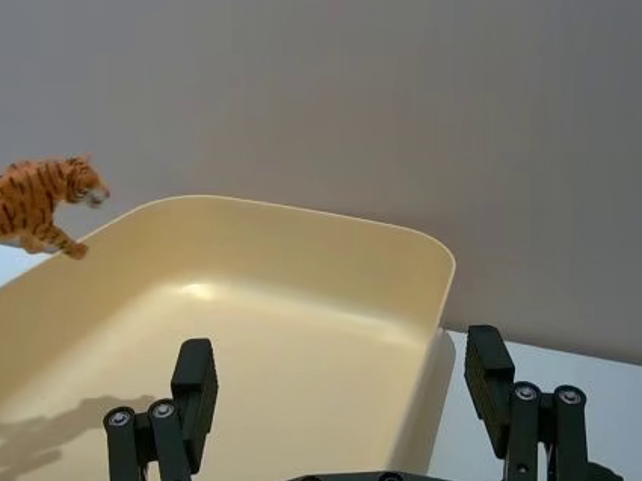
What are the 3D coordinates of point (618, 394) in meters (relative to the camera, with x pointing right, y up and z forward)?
(0.195, -0.100, 0.388)

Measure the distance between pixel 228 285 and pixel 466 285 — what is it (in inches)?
7.34

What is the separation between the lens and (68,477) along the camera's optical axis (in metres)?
0.329

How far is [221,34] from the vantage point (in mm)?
409

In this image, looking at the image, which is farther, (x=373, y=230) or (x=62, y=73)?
(x=62, y=73)

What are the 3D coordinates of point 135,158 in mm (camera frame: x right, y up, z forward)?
(-151, 67, 484)

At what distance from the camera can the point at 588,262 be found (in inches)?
15.64

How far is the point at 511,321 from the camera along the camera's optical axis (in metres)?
0.438

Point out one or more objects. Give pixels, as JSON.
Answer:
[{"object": "box", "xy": [224, 362]}]

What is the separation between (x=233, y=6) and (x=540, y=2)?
0.196 m

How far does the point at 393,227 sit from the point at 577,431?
0.931 feet

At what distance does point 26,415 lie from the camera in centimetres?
36.6

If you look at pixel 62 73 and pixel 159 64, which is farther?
pixel 62 73

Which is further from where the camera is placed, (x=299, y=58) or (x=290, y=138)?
(x=290, y=138)

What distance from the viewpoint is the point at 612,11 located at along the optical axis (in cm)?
32.6

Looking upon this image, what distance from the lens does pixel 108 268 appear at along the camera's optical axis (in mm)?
427

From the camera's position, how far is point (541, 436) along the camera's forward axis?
149 millimetres

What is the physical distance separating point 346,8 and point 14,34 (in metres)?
0.274
